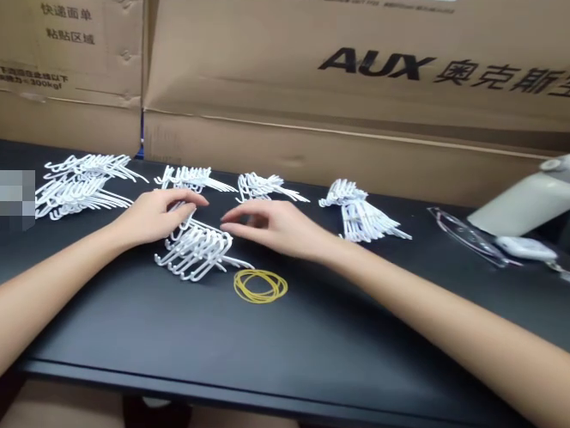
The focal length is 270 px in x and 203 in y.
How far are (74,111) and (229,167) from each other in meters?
0.299

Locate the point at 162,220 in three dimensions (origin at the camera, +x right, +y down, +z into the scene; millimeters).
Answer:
(-125, 10, 261)

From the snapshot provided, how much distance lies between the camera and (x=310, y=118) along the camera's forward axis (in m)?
0.440

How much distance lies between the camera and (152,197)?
0.900 ft

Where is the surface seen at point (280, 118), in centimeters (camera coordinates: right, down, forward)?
(-0.6, -20.1, 43.0)

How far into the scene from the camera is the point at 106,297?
0.745 ft

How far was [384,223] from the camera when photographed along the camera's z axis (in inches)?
17.11

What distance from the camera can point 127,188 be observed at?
362mm

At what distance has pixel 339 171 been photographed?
54.0 cm

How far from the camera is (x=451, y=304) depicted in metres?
0.286

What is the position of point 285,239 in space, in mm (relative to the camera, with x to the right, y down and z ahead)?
(-2, 33, 297)

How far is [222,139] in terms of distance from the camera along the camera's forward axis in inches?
17.42

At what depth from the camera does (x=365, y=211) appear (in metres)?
0.428
